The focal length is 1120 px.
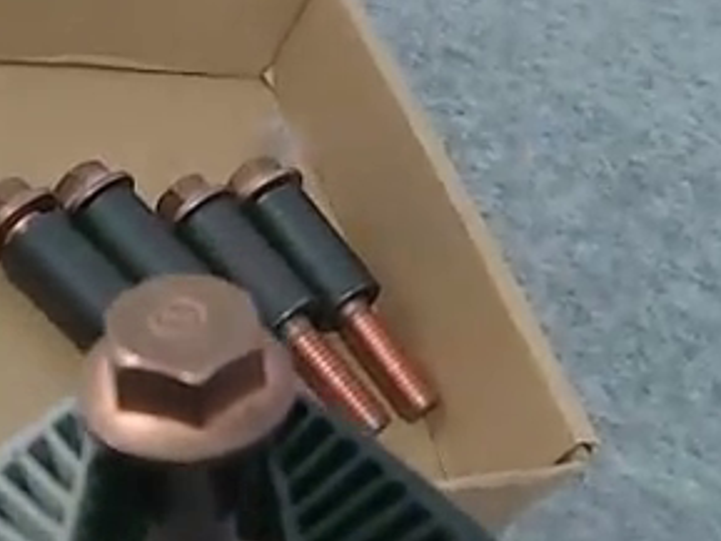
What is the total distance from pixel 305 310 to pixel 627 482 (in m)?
0.097

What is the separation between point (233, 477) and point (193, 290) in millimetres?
19

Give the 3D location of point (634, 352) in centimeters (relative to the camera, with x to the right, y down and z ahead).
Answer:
(7.9, 2.4, 33.1)

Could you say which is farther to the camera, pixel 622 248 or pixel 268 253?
pixel 622 248

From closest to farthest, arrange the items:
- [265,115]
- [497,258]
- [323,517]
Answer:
[323,517], [497,258], [265,115]

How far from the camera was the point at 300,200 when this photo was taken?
28.2 centimetres

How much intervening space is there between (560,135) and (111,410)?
0.305 metres

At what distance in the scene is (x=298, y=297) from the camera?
261 millimetres

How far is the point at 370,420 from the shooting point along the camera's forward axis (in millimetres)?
258

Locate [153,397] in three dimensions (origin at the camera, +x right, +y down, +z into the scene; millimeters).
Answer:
(-20, 12, 108)

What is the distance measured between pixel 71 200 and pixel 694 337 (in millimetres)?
195

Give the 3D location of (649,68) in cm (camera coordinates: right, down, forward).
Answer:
(11.3, -7.9, 45.2)

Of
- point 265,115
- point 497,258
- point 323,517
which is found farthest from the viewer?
point 265,115

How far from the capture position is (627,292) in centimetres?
34.8

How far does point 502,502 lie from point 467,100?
18.5 cm

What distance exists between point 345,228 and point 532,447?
90 millimetres

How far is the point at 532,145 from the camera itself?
1.255 feet

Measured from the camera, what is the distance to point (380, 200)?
0.296 metres

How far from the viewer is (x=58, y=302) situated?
24.3 centimetres

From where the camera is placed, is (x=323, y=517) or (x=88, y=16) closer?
(x=323, y=517)

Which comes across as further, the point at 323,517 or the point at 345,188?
the point at 345,188

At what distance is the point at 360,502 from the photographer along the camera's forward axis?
103 millimetres

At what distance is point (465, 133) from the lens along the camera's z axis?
14.63 inches
